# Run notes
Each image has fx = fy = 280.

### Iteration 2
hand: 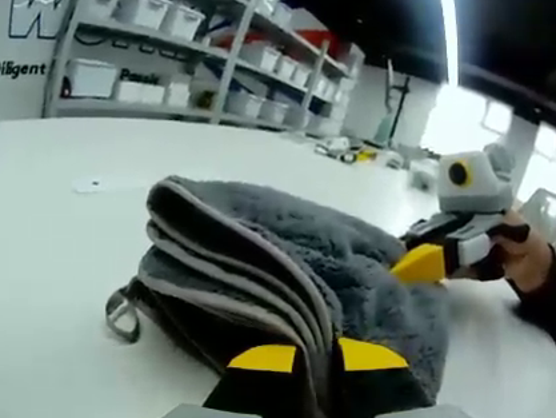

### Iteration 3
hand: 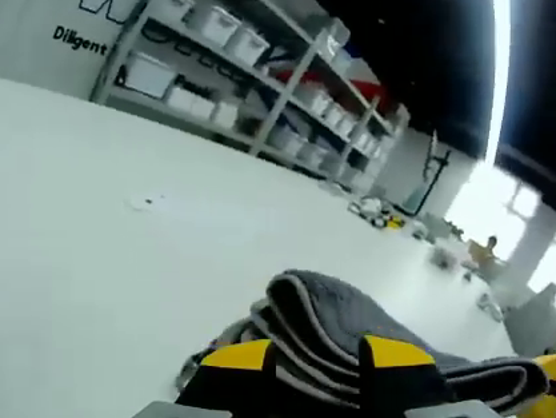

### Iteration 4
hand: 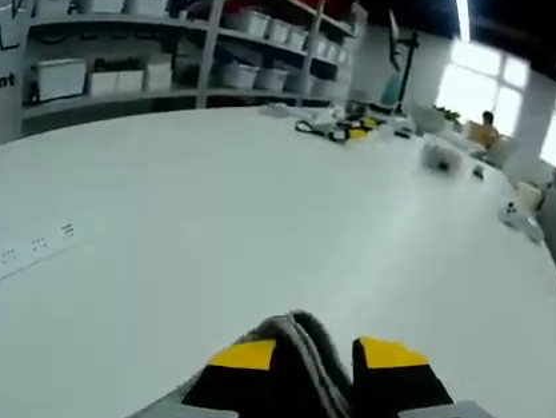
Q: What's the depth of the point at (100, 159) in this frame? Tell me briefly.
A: Looks like 44.7 cm.
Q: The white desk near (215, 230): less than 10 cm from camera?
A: no
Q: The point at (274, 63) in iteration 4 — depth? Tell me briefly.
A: Estimated at 354.3 cm.
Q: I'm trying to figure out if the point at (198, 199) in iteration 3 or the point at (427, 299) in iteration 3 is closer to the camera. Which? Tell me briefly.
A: Should be the point at (198, 199) in iteration 3.
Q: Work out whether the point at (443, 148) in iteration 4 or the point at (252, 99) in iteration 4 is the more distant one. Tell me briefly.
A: The point at (252, 99) in iteration 4, by depth.
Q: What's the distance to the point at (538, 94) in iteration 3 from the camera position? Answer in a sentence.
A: I'd say 216.5 cm.
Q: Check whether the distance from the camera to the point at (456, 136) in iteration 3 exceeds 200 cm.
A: yes
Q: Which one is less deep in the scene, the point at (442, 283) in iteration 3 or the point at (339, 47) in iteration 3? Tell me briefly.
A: Closer: the point at (442, 283) in iteration 3
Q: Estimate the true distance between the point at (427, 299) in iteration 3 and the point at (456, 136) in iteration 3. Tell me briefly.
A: Approximately 559.5 cm.
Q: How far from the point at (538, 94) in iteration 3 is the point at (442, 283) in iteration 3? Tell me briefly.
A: Straight line: 345.0 cm.
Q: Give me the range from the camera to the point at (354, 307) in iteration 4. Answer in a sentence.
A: The depth is 23.1 cm.
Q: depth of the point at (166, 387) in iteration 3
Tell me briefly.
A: Around 13.4 cm.
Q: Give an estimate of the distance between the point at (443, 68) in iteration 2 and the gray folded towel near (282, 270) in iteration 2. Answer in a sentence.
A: I'd say 587.8 cm.
